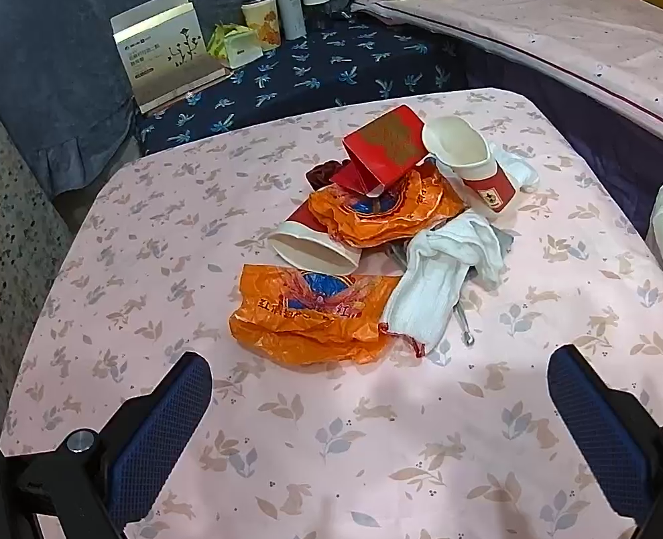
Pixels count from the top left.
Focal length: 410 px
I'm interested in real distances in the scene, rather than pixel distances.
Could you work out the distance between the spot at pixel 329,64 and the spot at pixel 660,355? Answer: 80.2 cm
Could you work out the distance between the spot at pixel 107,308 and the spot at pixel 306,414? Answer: 26.3 cm
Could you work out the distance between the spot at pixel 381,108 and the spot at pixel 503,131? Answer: 18.3 cm
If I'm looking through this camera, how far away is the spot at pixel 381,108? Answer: 56.0 cm
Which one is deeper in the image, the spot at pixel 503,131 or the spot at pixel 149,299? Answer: the spot at pixel 503,131
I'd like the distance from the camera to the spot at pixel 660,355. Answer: 24.3 cm
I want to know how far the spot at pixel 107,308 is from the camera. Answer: 40.8 cm
